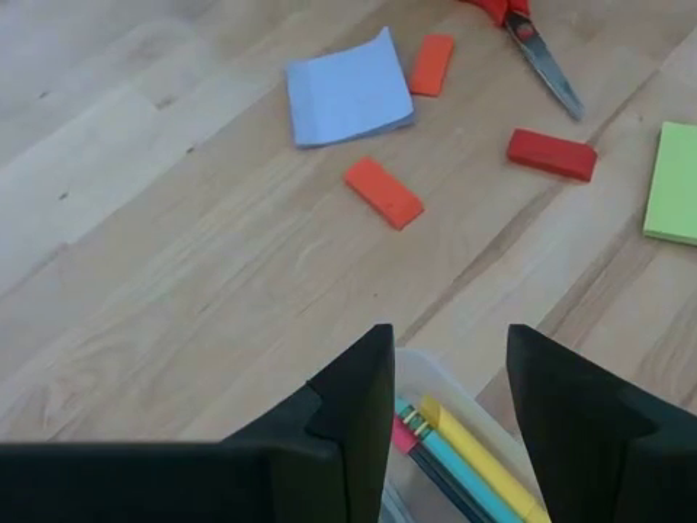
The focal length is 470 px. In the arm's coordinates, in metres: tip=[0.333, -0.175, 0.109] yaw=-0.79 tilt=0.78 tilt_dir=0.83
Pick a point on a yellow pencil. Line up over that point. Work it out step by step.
Yellow pencil: pixel (462, 442)
Spot straight below the gripper: (447, 411)
Offset right in the picture ≈ 0.006 m
Offset up in the picture ≈ -0.013 m
Picture right, in the arm's axes = (cos(yaw), sin(yaw)) = (cos(-0.79), sin(-0.79)) = (0.704, -0.710)
Picture up, in the arm's axes = (-sin(yaw), cos(yaw)) = (0.710, 0.704)
Move = offset right × picture right + offset up × picture up = 0.006 × (0.704, -0.710) + (-0.013) × (0.710, 0.704) = (-0.005, -0.013) m
Goal = tip + move = (0.333, -0.175) + (-0.005, -0.013) = (0.328, -0.188) m
Distance to move = √((-0.005)² + (-0.013)²) = 0.014 m
Lined up before moving (within 0.02 m)? 0.014 < 0.02, so yes
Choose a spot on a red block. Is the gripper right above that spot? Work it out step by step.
Red block: pixel (562, 157)
Spot straight below the gripper: (447, 411)
Offset right in the picture ≈ 0.071 m
Offset up in the picture ≈ 0.138 m
Picture right, in the arm's axes = (cos(yaw), sin(yaw)) = (cos(-0.79), sin(-0.79)) = (0.704, -0.710)
Picture up, in the arm's axes = (-sin(yaw), cos(yaw)) = (0.710, 0.704)
Move = offset right × picture right + offset up × picture up = 0.071 × (0.704, -0.710) + 0.138 × (0.710, 0.704) = (0.148, 0.047) m
Goal = tip + move = (0.333, -0.175) + (0.148, 0.047) = (0.481, -0.128) m
Distance to move = √(0.148² + 0.047²) = 0.155 m
Lined up (within 0.02 m)? 0.155 ≥ 0.02, so no
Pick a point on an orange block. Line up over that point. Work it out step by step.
Orange block: pixel (395, 202)
Spot straight below the gripper: (447, 411)
Offset right in the picture ≈ -0.025 m
Offset up in the picture ≈ 0.114 m
Picture right, in the arm's axes = (cos(yaw), sin(yaw)) = (cos(-0.79), sin(-0.79)) = (0.704, -0.710)
Picture up, in the arm's axes = (-sin(yaw), cos(yaw)) = (0.710, 0.704)
Move = offset right × picture right + offset up × picture up = -0.025 × (0.704, -0.710) + 0.114 × (0.710, 0.704) = (0.063, 0.098) m
Goal = tip + move = (0.333, -0.175) + (0.063, 0.098) = (0.396, -0.077) m
Distance to move = √(0.063² + 0.098²) = 0.117 m
Lined up before moving (within 0.02 m)? 0.117 ≥ 0.02, so no
